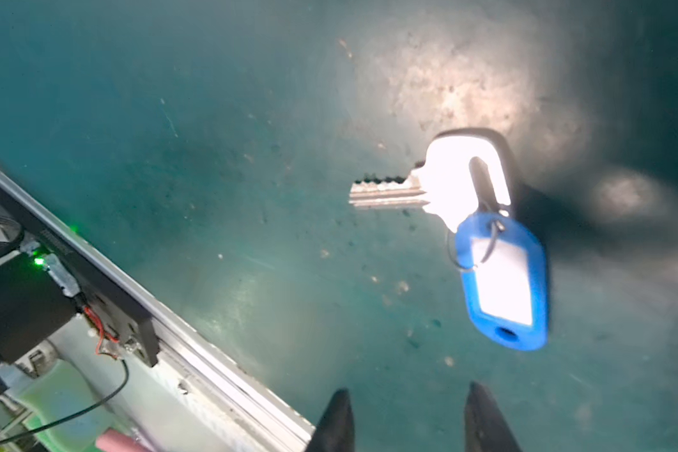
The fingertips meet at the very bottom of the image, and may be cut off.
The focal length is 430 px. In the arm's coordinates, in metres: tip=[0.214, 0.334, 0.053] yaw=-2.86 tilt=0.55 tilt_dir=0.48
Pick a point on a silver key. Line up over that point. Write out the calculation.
Silver key: at (438, 188)
Spot straight below the gripper: (464, 286)
Offset right in the picture ≈ -0.011 m
Offset up in the picture ≈ 0.028 m
Picture right, in the arm's axes = (cos(yaw), sin(yaw)) = (cos(-2.86), sin(-2.86)) = (-0.961, -0.278)
Picture up, in the arm's axes = (-sin(yaw), cos(yaw)) = (0.278, -0.961)
Move = offset right × picture right + offset up × picture up = -0.011 × (-0.961, -0.278) + 0.028 × (0.278, -0.961) = (0.018, -0.024) m
Goal = tip + move = (0.214, 0.334) + (0.018, -0.024) = (0.232, 0.310) m
Distance to move = √(0.018² + (-0.024)²) = 0.030 m
Lined up already (within 0.02 m)? 0.030 ≥ 0.02, so no
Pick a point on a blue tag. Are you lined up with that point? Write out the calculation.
Blue tag: at (506, 281)
Spot straight below the gripper: (464, 286)
Offset right in the picture ≈ 0.011 m
Offset up in the picture ≈ 0.008 m
Picture right, in the arm's axes = (cos(yaw), sin(yaw)) = (cos(-2.86), sin(-2.86)) = (-0.961, -0.278)
Picture up, in the arm's axes = (-sin(yaw), cos(yaw)) = (0.278, -0.961)
Move = offset right × picture right + offset up × picture up = 0.011 × (-0.961, -0.278) + 0.008 × (0.278, -0.961) = (-0.008, -0.011) m
Goal = tip + move = (0.214, 0.334) + (-0.008, -0.011) = (0.206, 0.323) m
Distance to move = √((-0.008)² + (-0.011)²) = 0.014 m
Lined up (within 0.02 m)? 0.014 < 0.02, so yes
